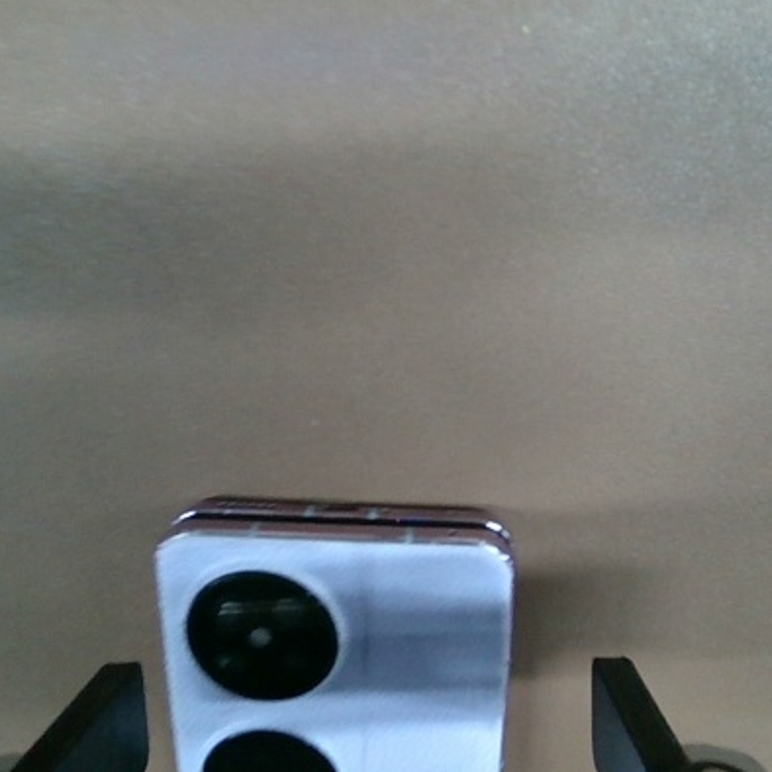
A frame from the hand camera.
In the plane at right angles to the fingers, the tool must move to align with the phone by 0.2 inches left and 0.4 inches up.
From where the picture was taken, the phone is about 6.2 inches away.
